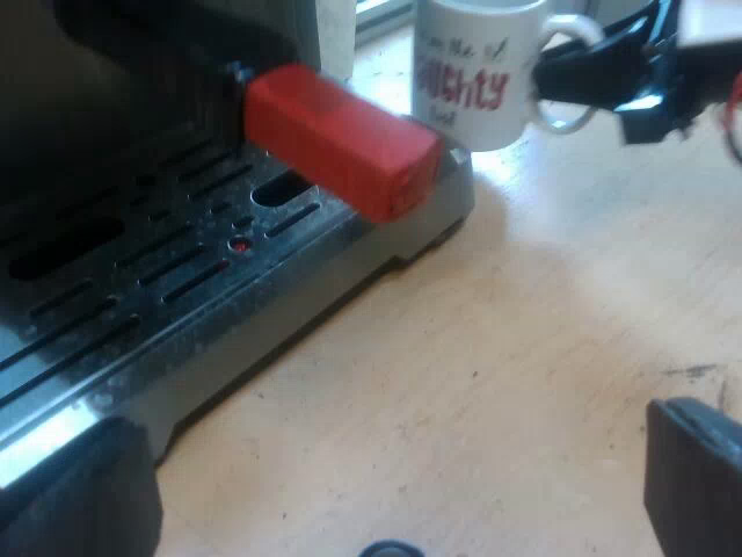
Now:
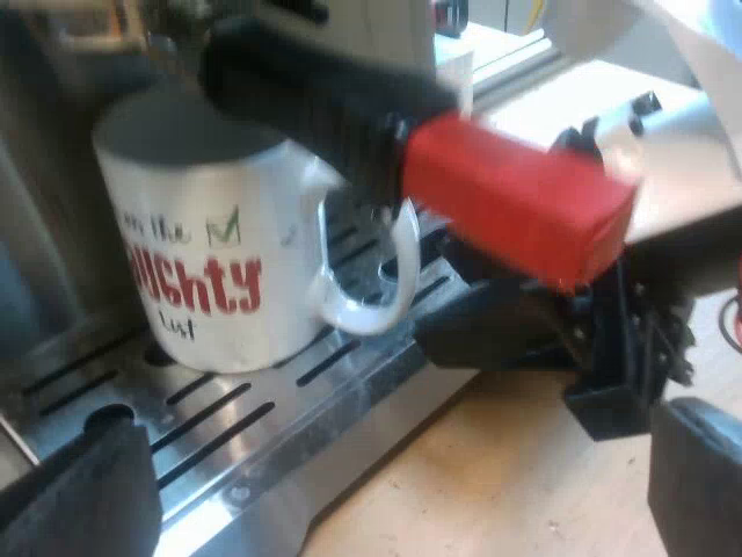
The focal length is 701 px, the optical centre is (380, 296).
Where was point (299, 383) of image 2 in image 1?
[166, 300]
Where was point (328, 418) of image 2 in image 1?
[194, 333]
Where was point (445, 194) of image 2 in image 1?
[281, 135]
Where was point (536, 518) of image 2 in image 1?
[385, 424]
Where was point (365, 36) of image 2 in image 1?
out of view
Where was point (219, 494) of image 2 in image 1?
[83, 400]
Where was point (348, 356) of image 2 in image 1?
[216, 276]
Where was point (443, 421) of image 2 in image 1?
[309, 338]
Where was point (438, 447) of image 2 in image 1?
[303, 361]
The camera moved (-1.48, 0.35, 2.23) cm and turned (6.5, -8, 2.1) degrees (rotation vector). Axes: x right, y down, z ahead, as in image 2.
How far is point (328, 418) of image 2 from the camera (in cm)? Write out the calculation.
Same point in image 1: (194, 333)
Lens distortion: small
Corrected for the turn = (194, 333) rotated by (-6.5, 8, -2.1) degrees = (297, 417)
Shift in x = 297 - 328 = -31 px
Pixels from centre = 297 - 380 = -83 px
Depth = (focal length · move right - pixels from centre · move ahead) / shift = (701 · (-1.48) - (-83) · 2.23) / (-31) = (-1037.48 - (-185.09)) / (-31) = -852.39 / (-31) = 27.5 cm
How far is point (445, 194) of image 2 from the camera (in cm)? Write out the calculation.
Same point in image 1: (281, 135)
Lens distortion: small
Corrected for the turn = (281, 135) rotated by (-6.5, 8, -2.1) degrees = (376, 220)
Shift in x = 376 - 445 = -69 px
Pixels from centre = 376 - 380 = -4 px
Depth = (focal length · move right - pixels from centre · move ahead) / shift = (701 · (-1.48) - (-4) · 2.23) / (-69) = (-1037.48 - (-8.92)) / (-69) = -1028.56 / (-69) = 14.9 cm
